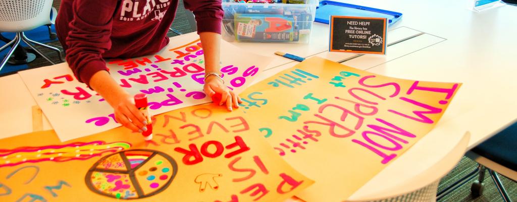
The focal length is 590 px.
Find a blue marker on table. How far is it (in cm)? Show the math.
Pixel: (290, 56)
Opposite edges: (274, 52), (304, 59)
Span in the image = sqrt((304 - 274)^2 + (59 - 52)^2) = 31 px
True span ≈ 10.1 cm
Distance = focal length * true span / span in the image = 590 * 10.1 / 31 = 192.2 cm
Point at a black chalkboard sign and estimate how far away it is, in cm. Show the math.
Pixel: (358, 35)
Opposite edges: (330, 33), (385, 36)
Span in the image = sqrt((385 - 330)^2 + (36 - 33)^2) = 55 px
True span ≈ 18.8 cm
Distance = focal length * true span / span in the image = 590 * 18.8 / 55 = 201.7 cm
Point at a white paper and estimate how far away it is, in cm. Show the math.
Pixel: (141, 81)
Opposite edges: (39, 105), (271, 58)
Span in the image = sqrt((271 - 39)^2 + (105 - 58)^2) = 237 px
True span ≈ 71.0 cm
Distance = focal length * true span / span in the image = 590 * 71.0 / 237 = 176.8 cm
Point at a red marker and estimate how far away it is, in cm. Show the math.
Pixel: (145, 111)
Opposite edges: (139, 93), (150, 139)
Span in the image = sqrt((150 - 139)^2 + (139 - 93)^2) = 47 px
True span ≈ 11.7 cm
Distance = focal length * true span / span in the image = 590 * 11.7 / 47 = 146.9 cm
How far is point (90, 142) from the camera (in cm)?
149.3
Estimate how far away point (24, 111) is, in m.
1.620
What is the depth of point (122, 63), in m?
1.921
